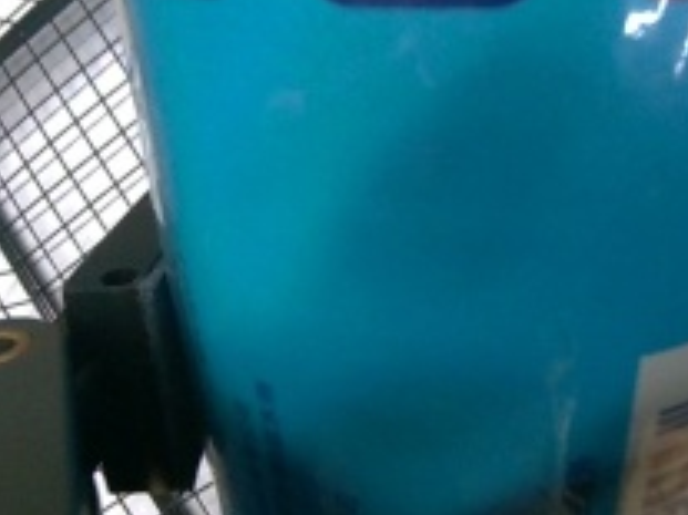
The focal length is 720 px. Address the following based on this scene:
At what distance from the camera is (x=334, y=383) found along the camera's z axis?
0.209 ft

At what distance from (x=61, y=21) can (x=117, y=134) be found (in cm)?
4.3

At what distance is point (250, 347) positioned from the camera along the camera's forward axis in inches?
2.64

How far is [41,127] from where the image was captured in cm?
25.6

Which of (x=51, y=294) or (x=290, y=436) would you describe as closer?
(x=290, y=436)

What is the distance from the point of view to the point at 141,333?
0.08 m

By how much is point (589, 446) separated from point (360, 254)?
0.03 meters

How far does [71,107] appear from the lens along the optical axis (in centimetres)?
25.3

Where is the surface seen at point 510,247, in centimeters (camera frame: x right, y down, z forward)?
(1.3, -0.1, 5.5)

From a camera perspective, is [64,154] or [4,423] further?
[64,154]

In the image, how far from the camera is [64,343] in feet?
0.25

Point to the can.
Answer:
[490, 131]

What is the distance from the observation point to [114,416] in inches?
3.30

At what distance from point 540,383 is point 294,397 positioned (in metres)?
0.02

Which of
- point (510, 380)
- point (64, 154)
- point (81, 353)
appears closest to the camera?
point (510, 380)

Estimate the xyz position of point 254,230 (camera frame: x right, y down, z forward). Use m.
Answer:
(-0.007, -0.002, 0.061)

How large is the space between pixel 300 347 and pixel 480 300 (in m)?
0.02

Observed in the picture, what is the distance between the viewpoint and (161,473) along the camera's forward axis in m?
0.09
